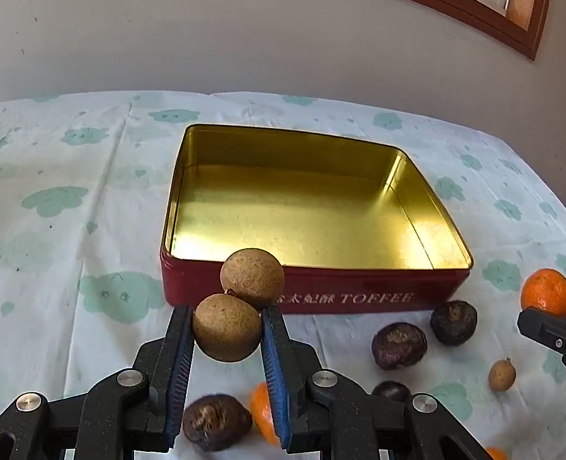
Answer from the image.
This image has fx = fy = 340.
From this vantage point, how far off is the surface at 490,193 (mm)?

444 millimetres.

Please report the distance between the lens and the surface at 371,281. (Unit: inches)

8.6 inches.

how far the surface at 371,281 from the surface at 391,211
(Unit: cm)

15.3 centimetres.

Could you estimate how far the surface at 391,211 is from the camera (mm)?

349 millimetres.

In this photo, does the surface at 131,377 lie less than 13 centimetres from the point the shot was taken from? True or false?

True.

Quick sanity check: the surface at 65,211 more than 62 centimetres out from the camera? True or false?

False.

